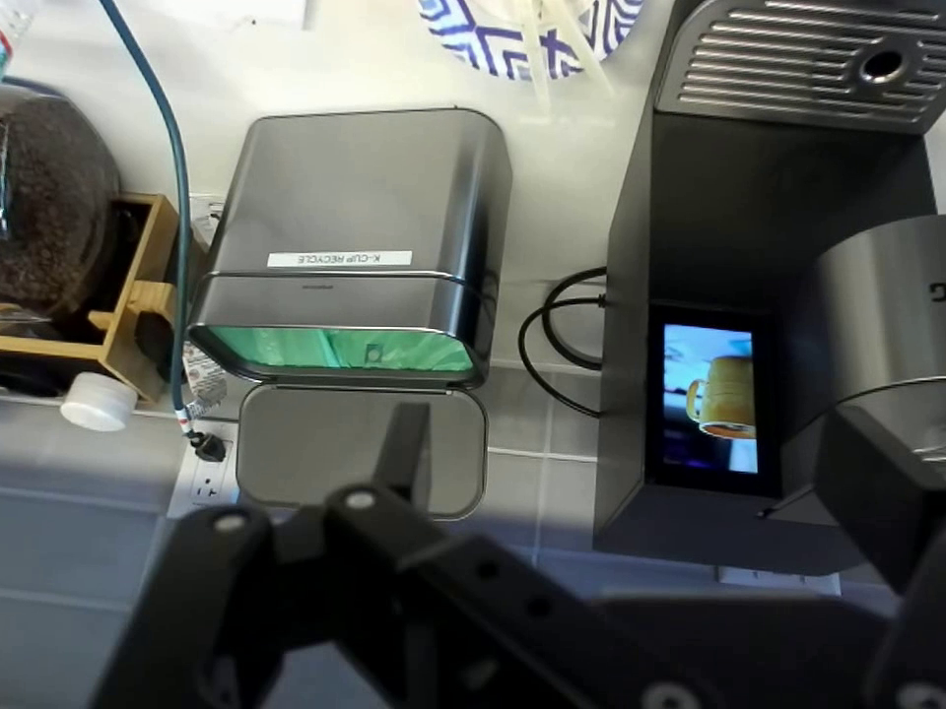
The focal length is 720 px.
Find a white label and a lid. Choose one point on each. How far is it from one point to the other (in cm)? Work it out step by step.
White label: at (347, 259), depth ≈ 57.1 cm
Lid: at (311, 451), depth ≈ 64.3 cm
Difference across the image ≈ 16.8 cm
Depth difference = 64.3 − 57.1 = 7.2 cm
Total distance = √(difference across the image² + depth difference²) = √(16.8² + 7.2²) = 18.3 cm
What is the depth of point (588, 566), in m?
0.744
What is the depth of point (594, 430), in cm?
80.2
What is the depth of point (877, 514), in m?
0.136
